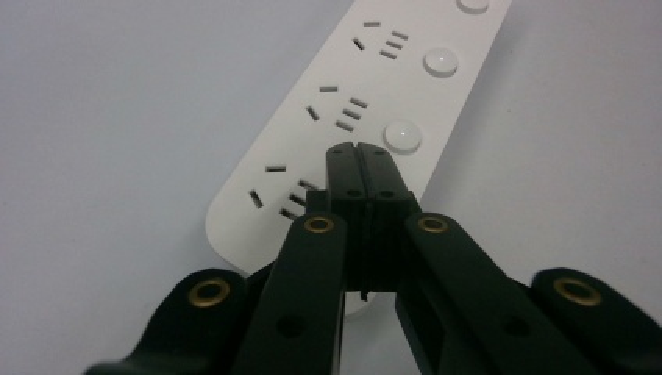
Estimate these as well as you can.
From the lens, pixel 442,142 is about 136 millimeters away.
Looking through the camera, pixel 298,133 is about 138 millimeters away.
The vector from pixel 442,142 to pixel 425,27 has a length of 62 millimeters.
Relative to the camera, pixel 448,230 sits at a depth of 77 millimeters.
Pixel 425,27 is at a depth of 159 millimeters.
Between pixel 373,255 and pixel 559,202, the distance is 118 millimeters.
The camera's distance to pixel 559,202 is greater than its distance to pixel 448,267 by 92 millimeters.
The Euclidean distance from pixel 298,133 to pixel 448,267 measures 90 millimeters.
